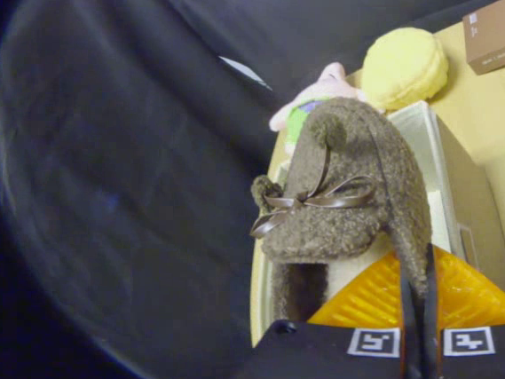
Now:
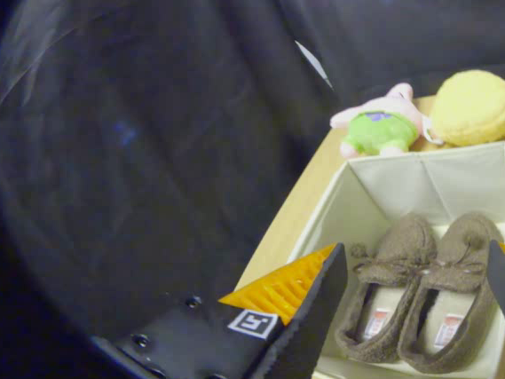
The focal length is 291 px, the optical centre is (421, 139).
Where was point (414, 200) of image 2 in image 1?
hidden
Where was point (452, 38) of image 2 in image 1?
[366, 5]
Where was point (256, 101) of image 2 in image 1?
[199, 125]
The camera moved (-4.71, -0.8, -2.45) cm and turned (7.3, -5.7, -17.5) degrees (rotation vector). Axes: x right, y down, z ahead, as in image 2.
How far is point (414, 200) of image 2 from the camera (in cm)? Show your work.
Match in image 1: hidden, so can't triangulate
Estimated depth ≈ 36.2 cm
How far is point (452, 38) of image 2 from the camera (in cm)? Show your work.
Match in image 1: (366, 5)
Lens distortion: too large to triangulate
Estimated depth ≈ 80.6 cm
